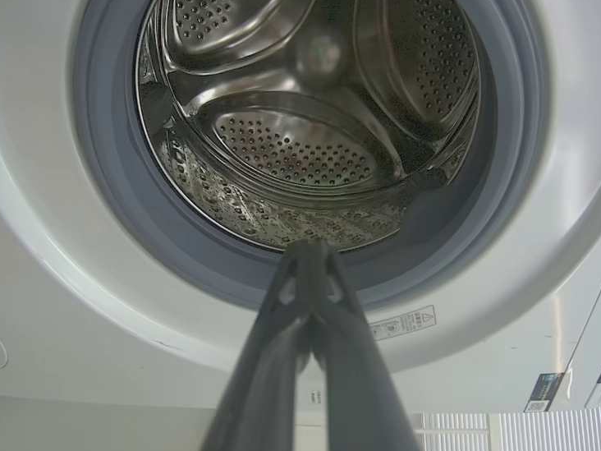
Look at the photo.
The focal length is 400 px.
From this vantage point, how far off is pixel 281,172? 754 mm
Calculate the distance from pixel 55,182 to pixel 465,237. 351 mm
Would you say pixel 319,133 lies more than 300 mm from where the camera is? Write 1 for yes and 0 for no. 1
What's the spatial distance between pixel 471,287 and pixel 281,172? 461 mm
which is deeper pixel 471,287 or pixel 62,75 Pixel 471,287
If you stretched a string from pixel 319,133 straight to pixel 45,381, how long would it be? 529 mm
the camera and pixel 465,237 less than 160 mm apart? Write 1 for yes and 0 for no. 0
